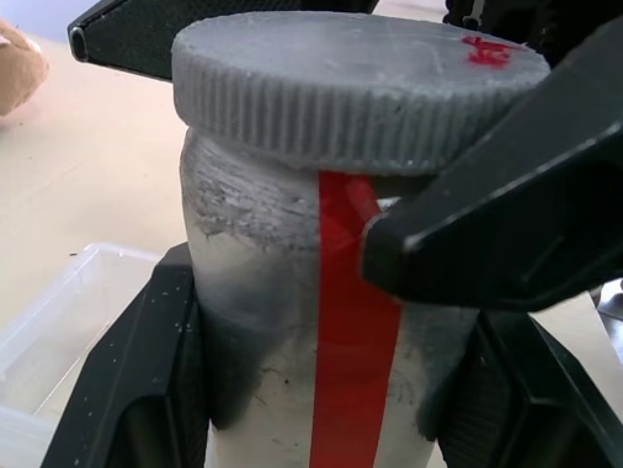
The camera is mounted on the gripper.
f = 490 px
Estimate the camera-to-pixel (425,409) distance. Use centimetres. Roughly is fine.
About 7cm from the camera.
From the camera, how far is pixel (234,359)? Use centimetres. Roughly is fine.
7cm from the camera.
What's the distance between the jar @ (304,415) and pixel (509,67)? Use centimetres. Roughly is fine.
roughly 5cm
